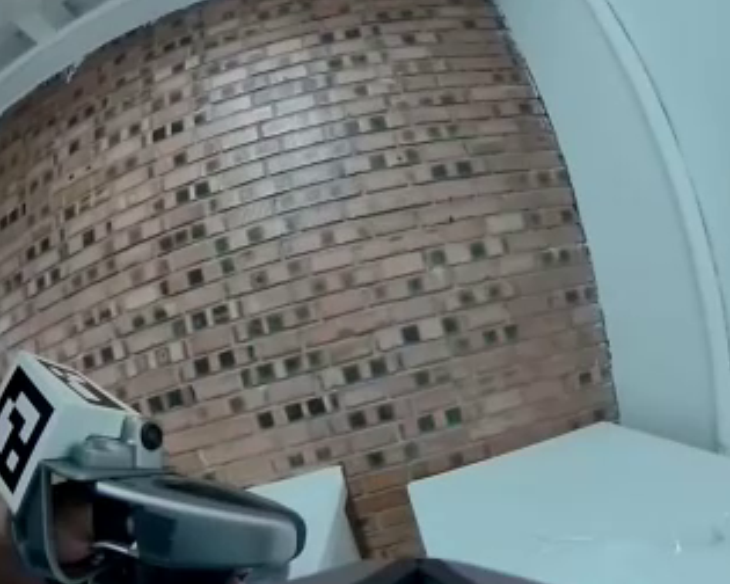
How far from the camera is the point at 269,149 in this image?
1028 millimetres

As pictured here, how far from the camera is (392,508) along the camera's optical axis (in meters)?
0.839

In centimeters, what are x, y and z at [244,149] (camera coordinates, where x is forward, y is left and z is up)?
(103.4, 34.9, 41.8)

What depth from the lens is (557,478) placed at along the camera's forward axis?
1.898ft

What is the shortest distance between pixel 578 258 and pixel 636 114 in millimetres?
427

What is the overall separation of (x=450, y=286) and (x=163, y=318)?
2.627 feet

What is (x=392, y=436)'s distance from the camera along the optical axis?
2.868 ft

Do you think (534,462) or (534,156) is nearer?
(534,462)

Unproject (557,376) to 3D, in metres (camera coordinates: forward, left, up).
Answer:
(0.880, -0.544, -0.222)

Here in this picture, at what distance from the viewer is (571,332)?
0.900 metres

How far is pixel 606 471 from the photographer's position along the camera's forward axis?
0.538 meters

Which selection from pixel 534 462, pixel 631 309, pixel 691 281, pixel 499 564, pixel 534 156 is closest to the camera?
pixel 499 564

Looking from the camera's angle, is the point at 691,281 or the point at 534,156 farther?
the point at 534,156

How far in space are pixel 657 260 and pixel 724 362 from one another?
0.935ft

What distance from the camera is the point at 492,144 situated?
1.004 meters

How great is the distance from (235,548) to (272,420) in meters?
0.816

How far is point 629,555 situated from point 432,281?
0.761m

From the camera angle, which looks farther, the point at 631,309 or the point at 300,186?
the point at 300,186

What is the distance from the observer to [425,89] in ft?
3.427

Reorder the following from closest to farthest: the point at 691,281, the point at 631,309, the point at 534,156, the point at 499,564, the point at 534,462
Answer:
1. the point at 499,564
2. the point at 691,281
3. the point at 534,462
4. the point at 631,309
5. the point at 534,156

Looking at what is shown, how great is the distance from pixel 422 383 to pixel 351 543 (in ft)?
1.530

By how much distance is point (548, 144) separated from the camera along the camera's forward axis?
3.283 feet

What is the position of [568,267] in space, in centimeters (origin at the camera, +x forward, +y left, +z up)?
(93.2, -58.2, 9.5)
